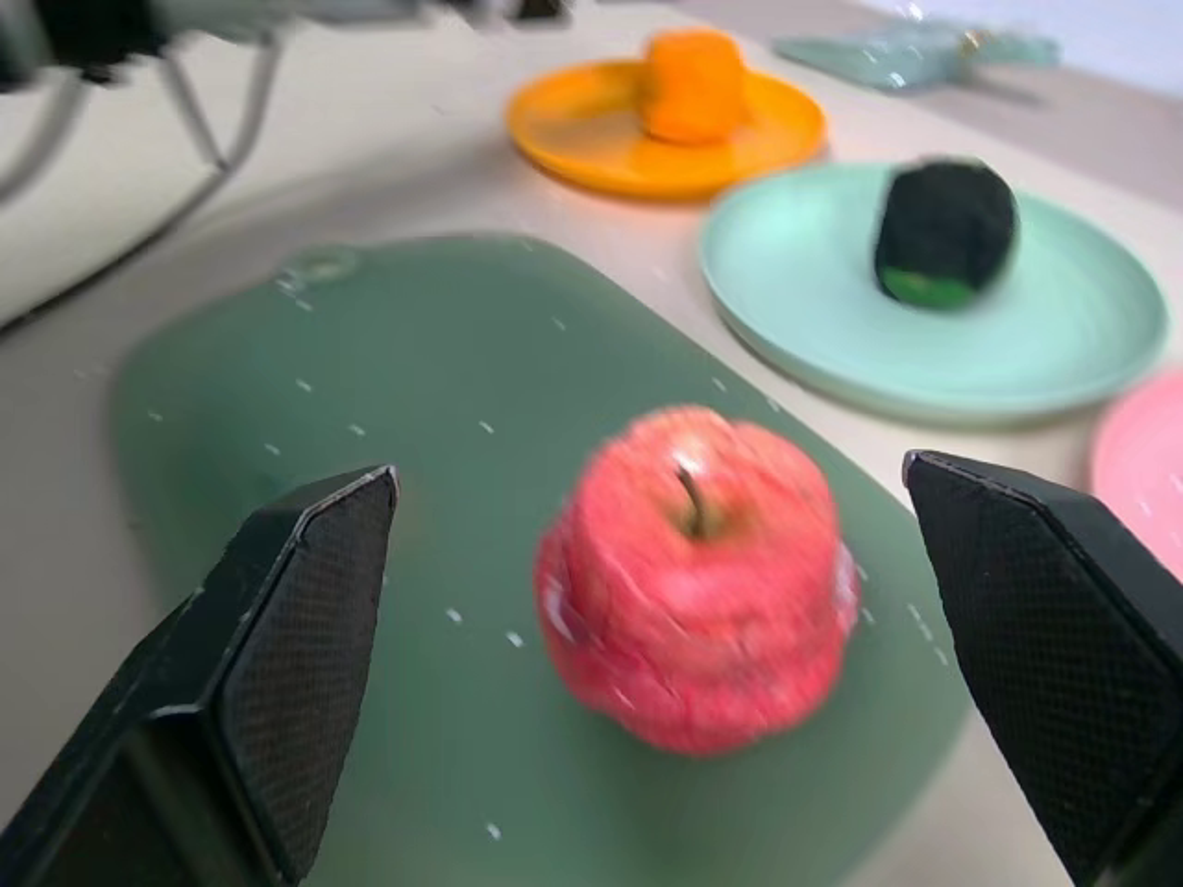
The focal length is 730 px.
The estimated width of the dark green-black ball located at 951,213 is 5.6 cm.
